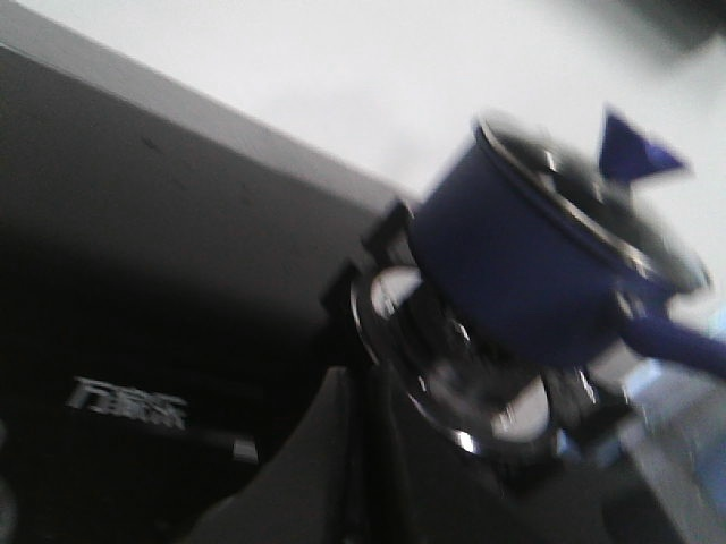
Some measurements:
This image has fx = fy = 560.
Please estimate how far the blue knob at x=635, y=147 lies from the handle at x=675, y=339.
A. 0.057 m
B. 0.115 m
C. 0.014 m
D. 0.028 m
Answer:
B. 0.115 m
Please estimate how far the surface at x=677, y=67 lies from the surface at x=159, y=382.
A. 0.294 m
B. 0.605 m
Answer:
B. 0.605 m
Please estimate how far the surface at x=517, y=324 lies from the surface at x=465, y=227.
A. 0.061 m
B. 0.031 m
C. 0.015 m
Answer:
A. 0.061 m
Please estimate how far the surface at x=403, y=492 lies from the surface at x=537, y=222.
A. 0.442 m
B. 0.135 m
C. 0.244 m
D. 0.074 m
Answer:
C. 0.244 m
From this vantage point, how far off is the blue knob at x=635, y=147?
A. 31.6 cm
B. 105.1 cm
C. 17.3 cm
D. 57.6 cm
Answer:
A. 31.6 cm
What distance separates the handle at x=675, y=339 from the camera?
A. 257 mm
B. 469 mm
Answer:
A. 257 mm
